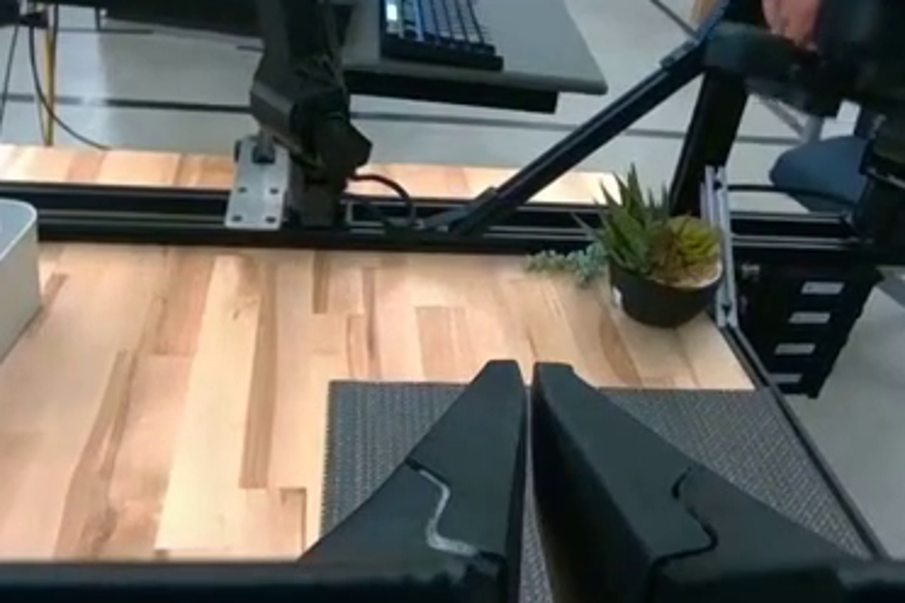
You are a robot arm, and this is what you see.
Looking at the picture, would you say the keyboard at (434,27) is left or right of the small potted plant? left
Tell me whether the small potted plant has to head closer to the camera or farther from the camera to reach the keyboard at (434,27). farther
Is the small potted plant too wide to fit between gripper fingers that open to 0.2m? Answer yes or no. no
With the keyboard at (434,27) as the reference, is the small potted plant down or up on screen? down
